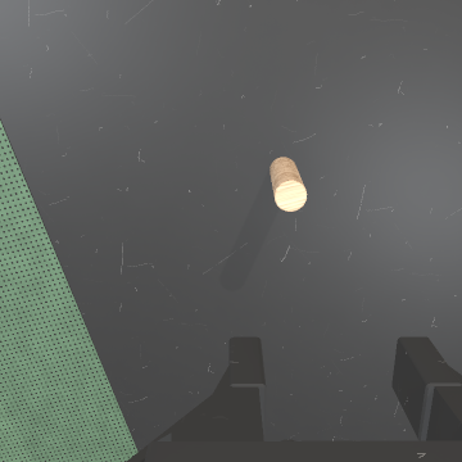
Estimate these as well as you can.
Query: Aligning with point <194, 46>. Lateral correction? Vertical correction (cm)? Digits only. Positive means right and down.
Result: -6, -9
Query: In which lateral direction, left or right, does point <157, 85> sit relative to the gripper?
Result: left
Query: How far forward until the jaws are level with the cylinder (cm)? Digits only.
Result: 22
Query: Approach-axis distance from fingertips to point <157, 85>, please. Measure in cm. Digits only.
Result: 30
